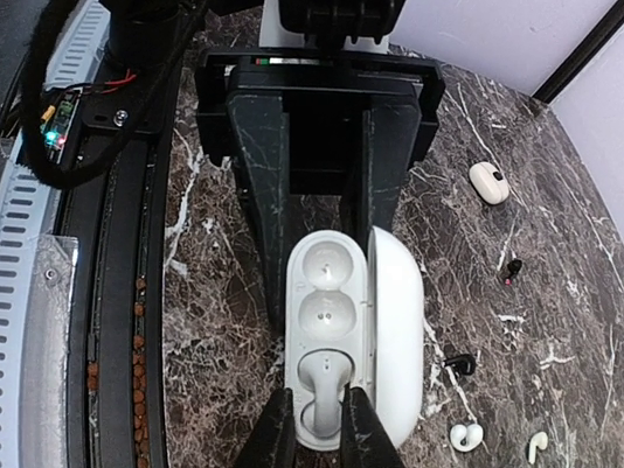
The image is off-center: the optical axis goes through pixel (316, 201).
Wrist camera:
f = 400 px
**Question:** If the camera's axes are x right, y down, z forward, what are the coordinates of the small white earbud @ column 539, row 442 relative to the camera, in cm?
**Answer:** (19.9, 21.6, 27.5)

